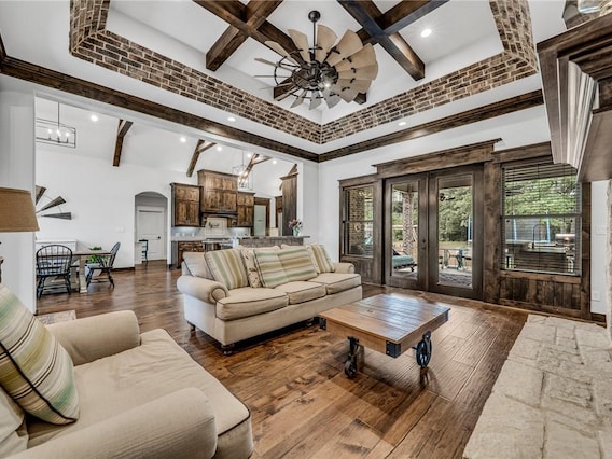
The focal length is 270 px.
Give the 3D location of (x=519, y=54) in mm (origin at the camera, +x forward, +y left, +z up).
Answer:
(3042, -2327, 1912)

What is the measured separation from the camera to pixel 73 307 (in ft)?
12.9

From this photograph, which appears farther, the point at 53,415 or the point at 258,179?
the point at 258,179

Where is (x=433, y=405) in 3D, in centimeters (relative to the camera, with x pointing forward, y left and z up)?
(183, -84, -116)

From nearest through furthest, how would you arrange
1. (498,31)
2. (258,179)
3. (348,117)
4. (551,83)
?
(551,83)
(498,31)
(348,117)
(258,179)

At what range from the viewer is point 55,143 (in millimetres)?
6038

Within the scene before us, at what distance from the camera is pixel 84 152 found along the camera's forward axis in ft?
23.2

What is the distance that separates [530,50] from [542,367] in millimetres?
3017

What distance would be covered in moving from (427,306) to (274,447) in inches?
70.6

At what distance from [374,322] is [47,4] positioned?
3.83 m

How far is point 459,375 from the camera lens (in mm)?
2186

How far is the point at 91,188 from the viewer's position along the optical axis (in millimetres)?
7181

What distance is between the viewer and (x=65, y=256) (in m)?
4.74

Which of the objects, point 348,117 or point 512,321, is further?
point 348,117

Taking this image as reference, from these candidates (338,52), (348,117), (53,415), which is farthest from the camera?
(348,117)

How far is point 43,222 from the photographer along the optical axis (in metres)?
6.58

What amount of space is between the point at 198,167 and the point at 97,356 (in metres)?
8.36

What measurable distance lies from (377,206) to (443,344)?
3.27 meters

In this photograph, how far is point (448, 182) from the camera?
4732 mm

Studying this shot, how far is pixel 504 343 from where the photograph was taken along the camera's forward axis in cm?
278

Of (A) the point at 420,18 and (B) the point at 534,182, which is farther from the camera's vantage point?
(B) the point at 534,182

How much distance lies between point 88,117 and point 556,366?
9.01 metres

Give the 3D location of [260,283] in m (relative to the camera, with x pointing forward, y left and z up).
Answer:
(3.16, 0.54, -0.63)
